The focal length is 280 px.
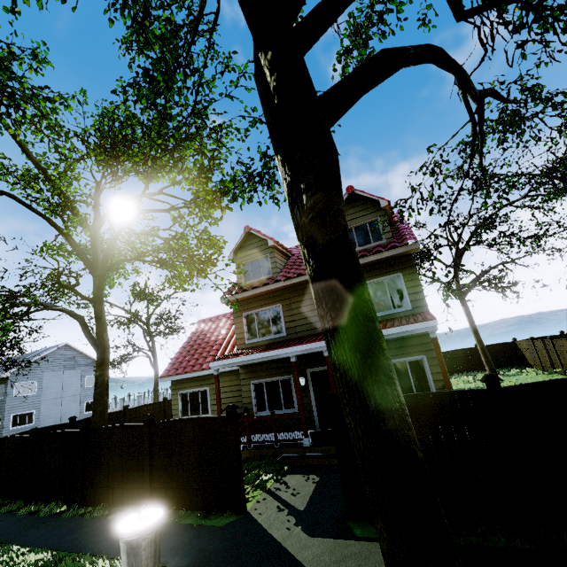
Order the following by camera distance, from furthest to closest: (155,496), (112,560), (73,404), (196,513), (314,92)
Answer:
(73,404)
(155,496)
(196,513)
(112,560)
(314,92)

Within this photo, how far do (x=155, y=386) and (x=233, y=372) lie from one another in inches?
788

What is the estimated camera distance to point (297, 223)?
9.47 feet

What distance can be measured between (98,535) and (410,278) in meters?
11.3

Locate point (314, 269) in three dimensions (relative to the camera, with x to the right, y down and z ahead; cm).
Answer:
(29, -13, 272)

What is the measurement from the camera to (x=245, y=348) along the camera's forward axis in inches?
489

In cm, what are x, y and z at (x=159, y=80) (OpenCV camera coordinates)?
(-298, -486, 678)

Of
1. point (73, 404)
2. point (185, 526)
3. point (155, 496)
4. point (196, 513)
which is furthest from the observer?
point (73, 404)

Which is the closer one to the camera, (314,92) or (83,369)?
(314,92)

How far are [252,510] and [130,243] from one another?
18133mm

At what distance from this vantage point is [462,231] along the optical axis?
1894 cm

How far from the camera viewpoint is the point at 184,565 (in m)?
4.86

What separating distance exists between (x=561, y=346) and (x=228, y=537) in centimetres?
1792

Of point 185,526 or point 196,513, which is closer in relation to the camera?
point 185,526

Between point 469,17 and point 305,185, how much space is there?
10.4 feet

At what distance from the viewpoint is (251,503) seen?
666 centimetres

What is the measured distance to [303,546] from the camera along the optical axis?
4855 millimetres

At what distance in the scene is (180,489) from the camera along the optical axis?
7074 mm

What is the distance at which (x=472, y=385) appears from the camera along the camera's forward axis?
53.1 ft

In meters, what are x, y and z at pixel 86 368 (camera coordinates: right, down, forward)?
(-24.66, 10.59, 35.47)

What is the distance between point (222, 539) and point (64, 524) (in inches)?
201

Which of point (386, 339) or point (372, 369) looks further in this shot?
point (386, 339)

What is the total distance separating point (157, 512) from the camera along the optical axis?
15.9 ft
